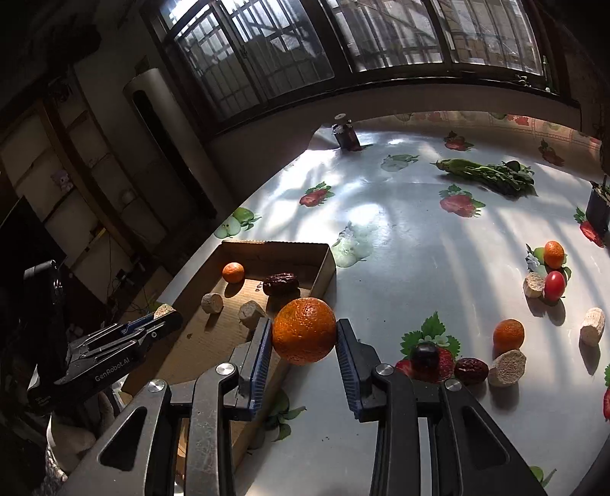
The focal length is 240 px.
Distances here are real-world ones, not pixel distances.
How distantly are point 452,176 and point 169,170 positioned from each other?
1979 millimetres

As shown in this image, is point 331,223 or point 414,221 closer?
point 414,221

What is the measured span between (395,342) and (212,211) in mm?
1935

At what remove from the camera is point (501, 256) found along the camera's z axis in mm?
201

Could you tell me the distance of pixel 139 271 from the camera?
1.526m

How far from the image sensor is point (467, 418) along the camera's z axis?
0.048 m

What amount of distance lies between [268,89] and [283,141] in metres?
0.472

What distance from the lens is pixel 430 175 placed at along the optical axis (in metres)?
0.359

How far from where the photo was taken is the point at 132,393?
0.233 metres

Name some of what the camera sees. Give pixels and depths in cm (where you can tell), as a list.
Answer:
- red date (280, 283): 27.5 cm
- shallow cardboard tray (328, 263): 26.8 cm
- tangerine (233, 272): 33.0 cm
- dark fruit (425, 354): 16.2 cm
- cherry tomato (554, 285)

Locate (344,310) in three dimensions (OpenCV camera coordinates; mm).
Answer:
(47, 50, 247)

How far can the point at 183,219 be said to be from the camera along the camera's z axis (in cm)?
184.4

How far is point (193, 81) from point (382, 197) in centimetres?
214.4

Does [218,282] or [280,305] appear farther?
[218,282]

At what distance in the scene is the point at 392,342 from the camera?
0.200m

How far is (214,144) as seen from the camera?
1757mm

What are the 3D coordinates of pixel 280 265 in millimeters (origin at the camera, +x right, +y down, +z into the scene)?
(-30, 3, 330)

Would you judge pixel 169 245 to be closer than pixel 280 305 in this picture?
No
